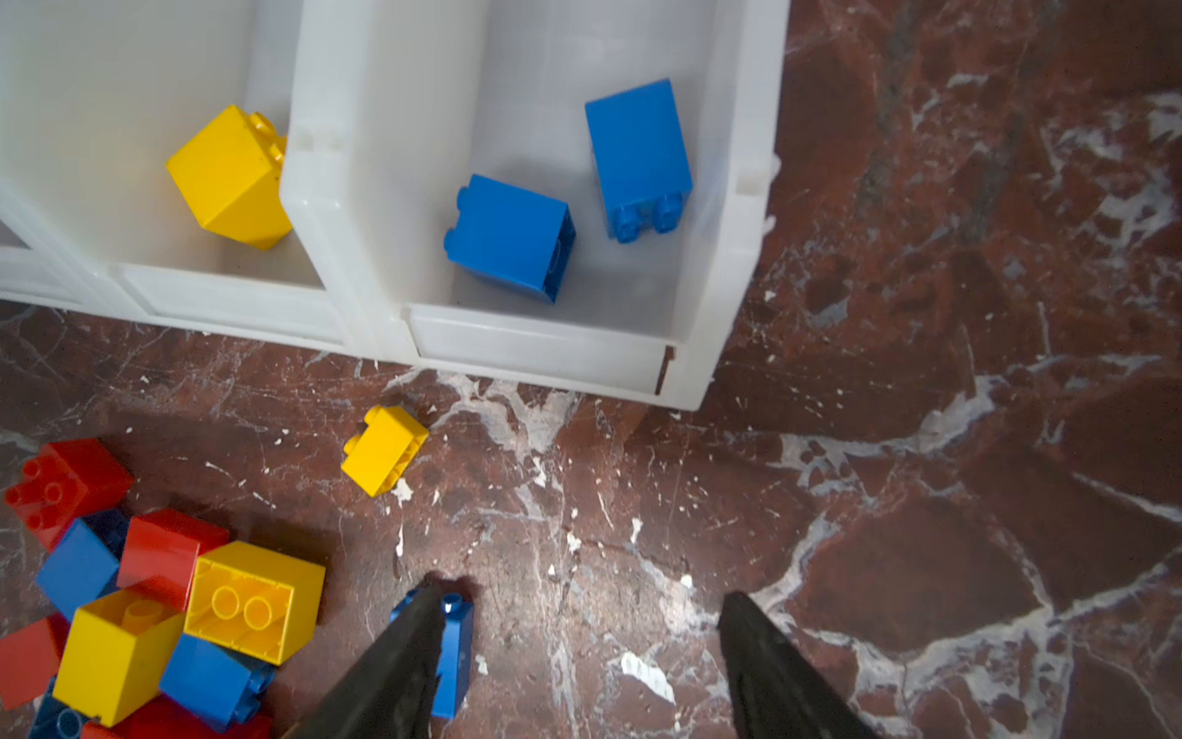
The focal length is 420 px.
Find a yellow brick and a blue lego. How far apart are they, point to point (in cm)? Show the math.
Yellow brick: pixel (256, 589), depth ≈ 18.1 cm
Blue lego: pixel (646, 183), depth ≈ 14.9 cm
Offset in the image plane ≈ 22.4 cm
Depth offset = 18.1 − 14.9 = 3.2 cm
Total distance = √(offset in the image plane² + depth offset²) = √(22.4² + 3.2²) = 22.6 cm
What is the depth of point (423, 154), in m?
0.15
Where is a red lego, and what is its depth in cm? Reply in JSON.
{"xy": [166, 545], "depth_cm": 19.4}
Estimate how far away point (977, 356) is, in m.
0.17
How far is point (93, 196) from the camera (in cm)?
15.4
